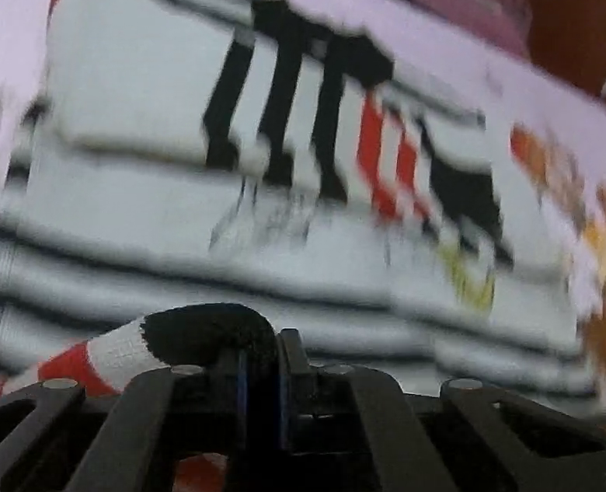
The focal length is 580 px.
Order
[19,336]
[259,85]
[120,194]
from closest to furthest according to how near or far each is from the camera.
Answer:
[19,336]
[120,194]
[259,85]

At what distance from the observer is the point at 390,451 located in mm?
77

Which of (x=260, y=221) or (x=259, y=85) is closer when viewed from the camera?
(x=260, y=221)

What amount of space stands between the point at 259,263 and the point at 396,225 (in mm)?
118

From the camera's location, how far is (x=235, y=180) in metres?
0.337

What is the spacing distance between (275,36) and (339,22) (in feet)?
0.390

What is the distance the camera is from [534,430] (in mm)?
86

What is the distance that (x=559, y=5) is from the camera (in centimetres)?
143.9

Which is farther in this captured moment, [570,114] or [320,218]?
[570,114]

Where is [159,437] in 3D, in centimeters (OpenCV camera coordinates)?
(-2.0, 2.8, 8.0)

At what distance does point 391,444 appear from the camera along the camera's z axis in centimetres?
7.9

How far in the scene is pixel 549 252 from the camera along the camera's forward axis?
48.4 cm

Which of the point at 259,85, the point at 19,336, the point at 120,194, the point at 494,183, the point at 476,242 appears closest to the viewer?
the point at 19,336

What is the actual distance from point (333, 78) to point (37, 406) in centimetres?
38.2

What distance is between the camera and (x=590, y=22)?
1.358 m

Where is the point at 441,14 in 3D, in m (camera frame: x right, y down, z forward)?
(0.291, -0.470, 1.109)

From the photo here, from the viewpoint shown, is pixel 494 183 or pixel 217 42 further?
pixel 494 183

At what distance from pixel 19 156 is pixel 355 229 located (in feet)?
0.679

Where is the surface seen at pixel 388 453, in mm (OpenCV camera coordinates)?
(12, 29, 77)

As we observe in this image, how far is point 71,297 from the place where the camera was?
23.9 centimetres

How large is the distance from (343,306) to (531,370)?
0.549 ft

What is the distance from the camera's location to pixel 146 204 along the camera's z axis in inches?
11.50

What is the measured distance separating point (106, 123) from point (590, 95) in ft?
4.581
